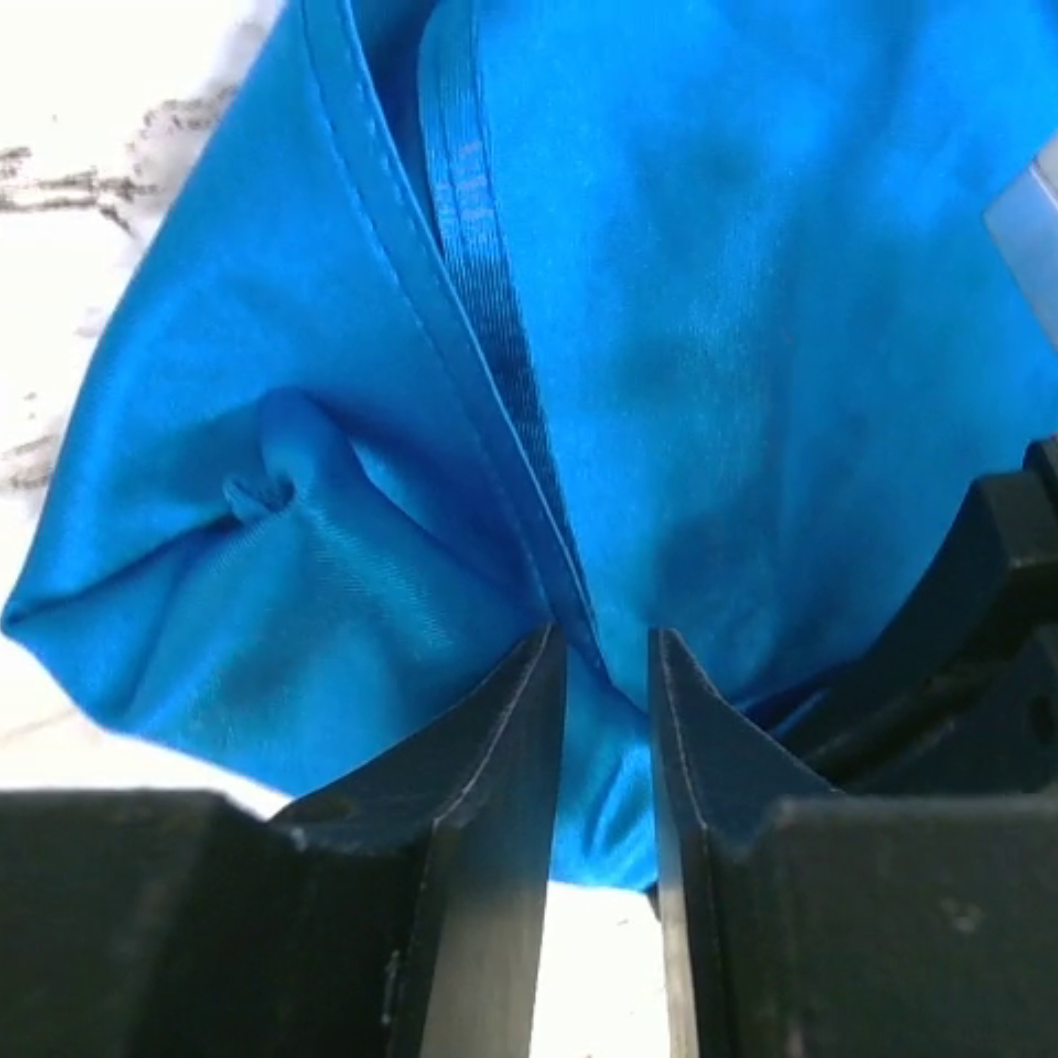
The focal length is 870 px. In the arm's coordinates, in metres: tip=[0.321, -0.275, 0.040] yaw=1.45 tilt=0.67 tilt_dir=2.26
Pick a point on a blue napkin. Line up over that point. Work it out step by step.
Blue napkin: at (598, 318)
Spot straight below the gripper: (575, 619)
Gap right in the image ≈ 0.010 m
Gap up in the image ≈ 0.054 m
Image right, in the arm's axes = (cos(yaw), sin(yaw)) = (cos(1.45), sin(1.45)) = (0.121, 0.993)
Image up, in the arm's axes = (-sin(yaw), cos(yaw)) = (-0.993, 0.121)
Move = gap right × image right + gap up × image up = 0.010 × (0.121, 0.993) + 0.054 × (-0.993, 0.121) = (-0.052, 0.016) m
Target = tip + move = (0.321, -0.275) + (-0.052, 0.016) = (0.269, -0.259) m
Distance to move = √((-0.052)² + 0.016²) = 0.054 m
Lined up before moving (within 0.02 m)? 0.054 ≥ 0.02, so no
